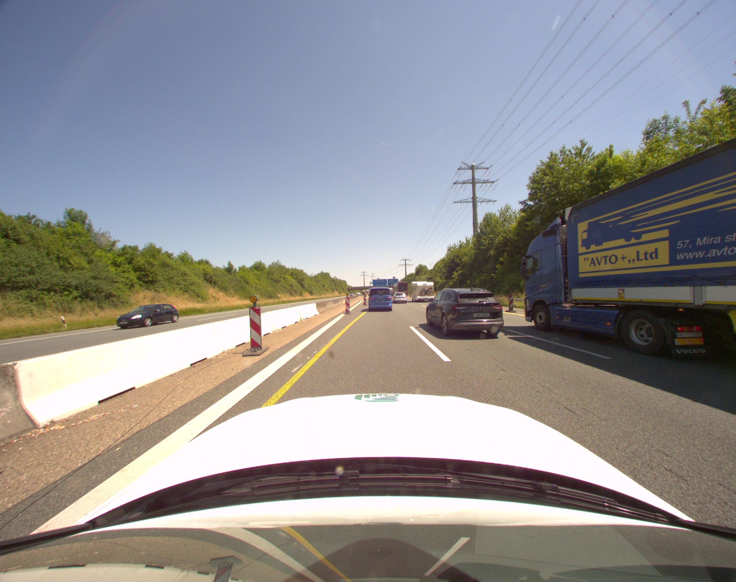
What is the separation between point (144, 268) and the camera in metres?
33.4

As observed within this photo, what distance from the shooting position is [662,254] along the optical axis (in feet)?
19.1

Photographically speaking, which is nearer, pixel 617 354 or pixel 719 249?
pixel 719 249

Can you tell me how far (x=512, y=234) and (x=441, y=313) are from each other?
1372 inches

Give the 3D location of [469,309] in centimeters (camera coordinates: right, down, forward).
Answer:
(293, 61, 840)

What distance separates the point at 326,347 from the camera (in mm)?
7516

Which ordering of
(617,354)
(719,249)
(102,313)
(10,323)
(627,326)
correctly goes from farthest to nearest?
(102,313) > (10,323) > (627,326) > (617,354) > (719,249)

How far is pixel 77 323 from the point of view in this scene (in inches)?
769

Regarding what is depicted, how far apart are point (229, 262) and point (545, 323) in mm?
60697

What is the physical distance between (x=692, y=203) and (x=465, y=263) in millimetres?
54096

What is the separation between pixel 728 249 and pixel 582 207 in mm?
3588

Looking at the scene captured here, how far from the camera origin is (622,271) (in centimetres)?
677

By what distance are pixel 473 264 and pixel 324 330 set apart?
45250 millimetres

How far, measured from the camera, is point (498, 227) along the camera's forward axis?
45646 mm

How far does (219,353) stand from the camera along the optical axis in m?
7.12

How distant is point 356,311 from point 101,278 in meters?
25.6

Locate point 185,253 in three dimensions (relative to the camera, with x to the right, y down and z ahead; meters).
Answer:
(-37.04, -6.94, 54.30)

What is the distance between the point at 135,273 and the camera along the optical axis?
107 ft

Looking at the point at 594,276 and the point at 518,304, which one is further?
the point at 518,304

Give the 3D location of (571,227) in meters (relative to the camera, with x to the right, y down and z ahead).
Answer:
(6.40, -1.96, 8.89)

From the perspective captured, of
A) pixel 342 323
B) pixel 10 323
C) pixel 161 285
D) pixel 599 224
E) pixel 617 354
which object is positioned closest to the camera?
pixel 617 354

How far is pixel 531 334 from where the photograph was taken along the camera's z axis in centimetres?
927

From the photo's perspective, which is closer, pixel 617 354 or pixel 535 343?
pixel 617 354
